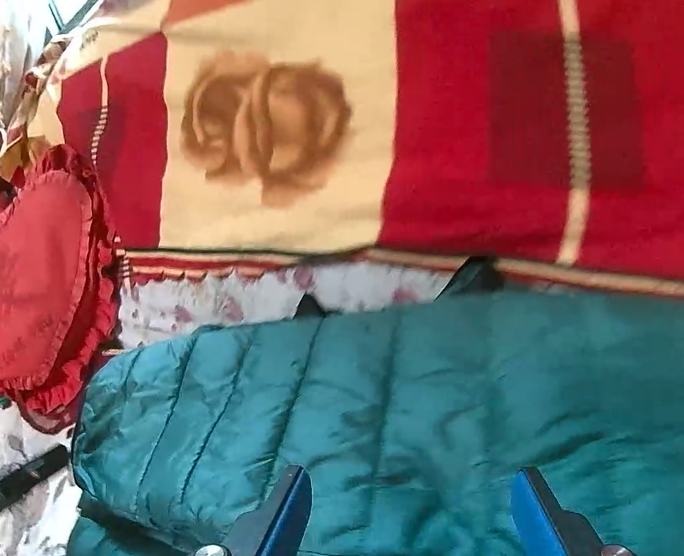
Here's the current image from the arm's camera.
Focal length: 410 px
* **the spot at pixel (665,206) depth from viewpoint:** 9 inches
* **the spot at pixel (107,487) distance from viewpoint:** 8 inches
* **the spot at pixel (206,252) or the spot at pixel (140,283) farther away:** The spot at pixel (140,283)
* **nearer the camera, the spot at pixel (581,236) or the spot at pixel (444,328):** The spot at pixel (444,328)
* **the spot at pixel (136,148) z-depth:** 17 inches
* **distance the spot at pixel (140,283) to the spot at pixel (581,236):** 19 inches
